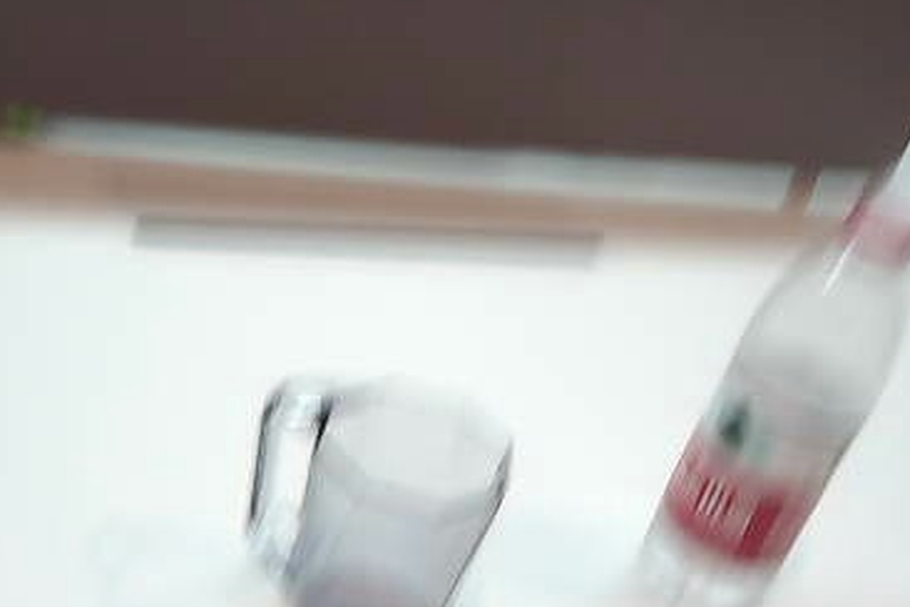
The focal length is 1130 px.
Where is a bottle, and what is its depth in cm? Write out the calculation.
Location: (801, 384)
Edge pixels: (727, 373), (850, 437)
Span in the image = √((850 - 727)² + (437 - 373)²) = 139 px
Physical span ≈ 6.0 cm
Distance from the camera = focal length × physical span / span in the image = 1130 × 6.0 / 139 = 48.8 cm
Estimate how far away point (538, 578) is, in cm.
55.5
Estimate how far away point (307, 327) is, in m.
0.710
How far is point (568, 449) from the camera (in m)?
0.658
